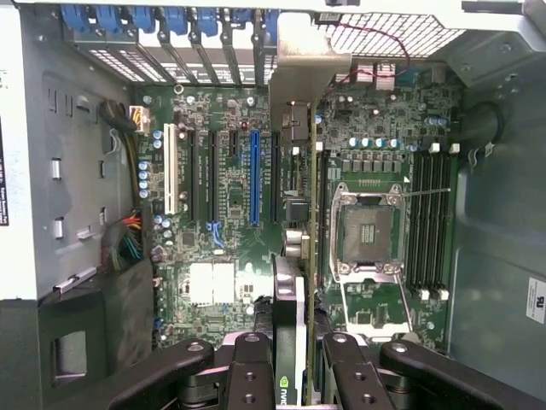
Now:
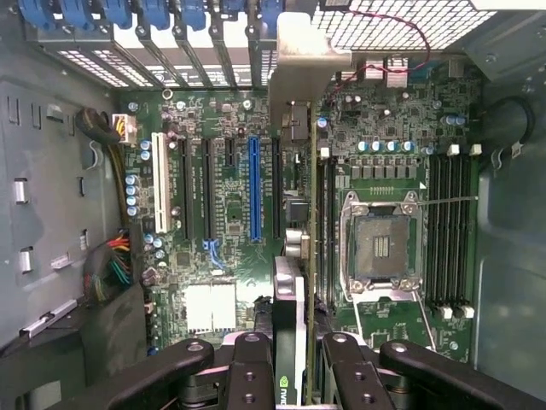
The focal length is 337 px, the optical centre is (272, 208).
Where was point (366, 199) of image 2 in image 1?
[355, 190]
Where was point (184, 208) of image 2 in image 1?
[191, 193]
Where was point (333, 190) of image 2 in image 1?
[326, 180]
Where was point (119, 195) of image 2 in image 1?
[133, 179]
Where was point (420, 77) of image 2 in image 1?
[406, 81]
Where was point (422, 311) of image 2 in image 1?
[402, 293]
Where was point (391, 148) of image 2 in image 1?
[379, 144]
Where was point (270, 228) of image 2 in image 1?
[267, 213]
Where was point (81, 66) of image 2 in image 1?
[106, 62]
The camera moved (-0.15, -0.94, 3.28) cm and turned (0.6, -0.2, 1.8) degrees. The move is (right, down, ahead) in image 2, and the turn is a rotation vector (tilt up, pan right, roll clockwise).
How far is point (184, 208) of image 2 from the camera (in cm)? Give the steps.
In image 1: (191, 193)
Lens distortion: small
Corrected for the turn = (191, 193) rotated by (-0.6, 0.2, -1.8) degrees = (192, 199)
Shift in y = 199 - 208 = -9 px, too small to triangulate
Estimated depth ~ 29.7 cm
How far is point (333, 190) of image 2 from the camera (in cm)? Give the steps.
In image 1: (326, 180)
Lens distortion: small
Corrected for the turn = (326, 180) rotated by (-0.6, 0.2, -1.8) degrees = (326, 182)
Shift in y = 182 - 190 = -8 px, too small to triangulate
Estimated depth ~ 29.8 cm
